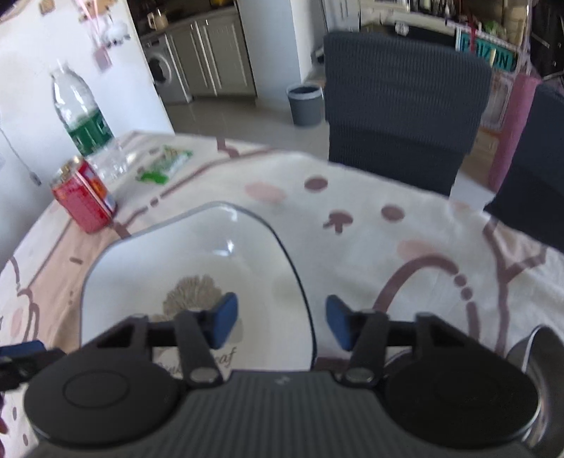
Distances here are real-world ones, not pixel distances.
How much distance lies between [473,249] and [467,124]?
1.401 feet

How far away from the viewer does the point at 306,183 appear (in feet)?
0.901

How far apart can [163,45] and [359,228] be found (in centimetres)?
275.5

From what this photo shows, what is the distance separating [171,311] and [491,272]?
28.7 centimetres

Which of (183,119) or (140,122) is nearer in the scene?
(140,122)

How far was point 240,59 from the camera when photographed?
5.644ft

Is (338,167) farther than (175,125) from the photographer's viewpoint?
No

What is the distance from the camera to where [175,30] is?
165.5 cm

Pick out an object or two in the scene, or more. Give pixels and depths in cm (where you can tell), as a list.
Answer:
- red drink can (85,197): 25.4 cm
- clear water bottle (81,116)
- shiny metal vessel (539,366)
- green packet (166,164): 33.9 cm

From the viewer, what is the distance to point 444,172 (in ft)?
1.839

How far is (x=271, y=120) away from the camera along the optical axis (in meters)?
1.794

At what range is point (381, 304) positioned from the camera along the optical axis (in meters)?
0.186

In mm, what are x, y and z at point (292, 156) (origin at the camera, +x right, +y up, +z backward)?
(13, 101, -305)

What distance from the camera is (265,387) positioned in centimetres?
5.2

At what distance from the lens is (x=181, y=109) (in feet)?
7.435

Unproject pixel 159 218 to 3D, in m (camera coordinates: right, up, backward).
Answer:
(-0.139, 0.023, -0.275)

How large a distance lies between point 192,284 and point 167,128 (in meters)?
1.051

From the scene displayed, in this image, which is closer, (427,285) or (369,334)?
(369,334)
